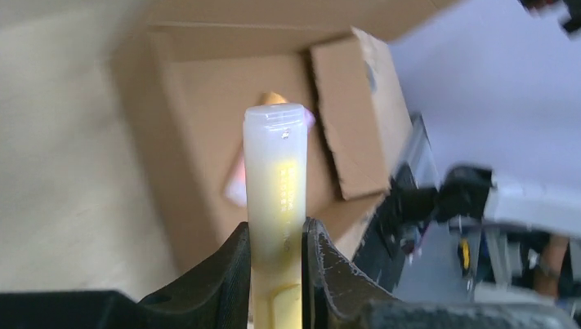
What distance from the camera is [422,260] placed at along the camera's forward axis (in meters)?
0.679

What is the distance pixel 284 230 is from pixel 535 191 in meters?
0.483

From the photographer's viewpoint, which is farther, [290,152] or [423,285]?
[423,285]

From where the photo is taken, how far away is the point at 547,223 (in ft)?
1.538

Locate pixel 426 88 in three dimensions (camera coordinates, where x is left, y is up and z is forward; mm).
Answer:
(-303, 169, 771)

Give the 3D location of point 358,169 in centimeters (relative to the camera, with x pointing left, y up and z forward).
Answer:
(-7.9, -0.6, 40.8)

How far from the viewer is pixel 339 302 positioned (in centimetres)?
6.7

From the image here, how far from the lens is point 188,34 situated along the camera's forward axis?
22.6 centimetres

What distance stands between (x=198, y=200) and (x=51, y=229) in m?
0.078

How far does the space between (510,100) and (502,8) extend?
181mm

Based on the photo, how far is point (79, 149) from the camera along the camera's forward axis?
0.210 metres

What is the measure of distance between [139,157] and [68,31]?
3.39 inches

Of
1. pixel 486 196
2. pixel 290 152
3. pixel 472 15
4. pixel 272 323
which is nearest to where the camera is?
pixel 290 152

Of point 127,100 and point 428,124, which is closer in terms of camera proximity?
point 127,100

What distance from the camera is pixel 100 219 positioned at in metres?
0.214

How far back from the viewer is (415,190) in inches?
22.48

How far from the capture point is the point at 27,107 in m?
0.192

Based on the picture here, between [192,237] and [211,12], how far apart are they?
0.140 m

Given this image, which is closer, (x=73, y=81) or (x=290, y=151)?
(x=290, y=151)

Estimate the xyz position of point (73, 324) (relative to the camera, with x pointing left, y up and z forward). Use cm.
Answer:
(2.0, -1.5, 3.3)

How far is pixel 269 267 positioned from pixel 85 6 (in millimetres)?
206

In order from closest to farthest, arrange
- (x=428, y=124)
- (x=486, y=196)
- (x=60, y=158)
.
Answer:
(x=60, y=158)
(x=486, y=196)
(x=428, y=124)

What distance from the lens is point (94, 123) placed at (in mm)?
219
